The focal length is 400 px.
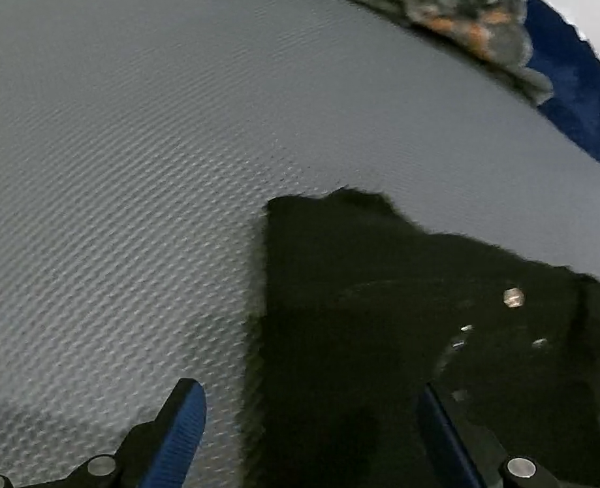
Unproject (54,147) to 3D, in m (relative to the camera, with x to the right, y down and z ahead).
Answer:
(-0.139, -0.058, 0.194)

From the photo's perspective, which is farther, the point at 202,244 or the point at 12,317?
the point at 202,244

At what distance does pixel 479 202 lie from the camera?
29.2cm

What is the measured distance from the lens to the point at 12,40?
22.1 centimetres

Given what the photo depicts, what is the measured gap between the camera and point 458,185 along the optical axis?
0.293m

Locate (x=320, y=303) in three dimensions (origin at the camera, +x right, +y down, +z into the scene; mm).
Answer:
(9, 26, 176)

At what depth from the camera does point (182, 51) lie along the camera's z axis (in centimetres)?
26.4

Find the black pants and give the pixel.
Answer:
(373, 394)

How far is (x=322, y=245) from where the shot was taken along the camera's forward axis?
190mm

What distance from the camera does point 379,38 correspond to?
37.4 centimetres

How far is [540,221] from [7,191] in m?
0.401

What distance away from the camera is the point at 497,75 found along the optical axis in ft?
1.459

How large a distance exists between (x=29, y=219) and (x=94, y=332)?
0.233 feet

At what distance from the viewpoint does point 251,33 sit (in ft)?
0.989

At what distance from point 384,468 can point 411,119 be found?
0.873 feet

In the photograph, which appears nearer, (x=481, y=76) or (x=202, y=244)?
(x=202, y=244)

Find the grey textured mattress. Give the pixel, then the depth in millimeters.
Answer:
(47, 198), 180 millimeters

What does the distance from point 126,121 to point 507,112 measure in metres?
0.398

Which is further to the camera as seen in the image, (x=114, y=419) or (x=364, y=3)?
(x=364, y=3)
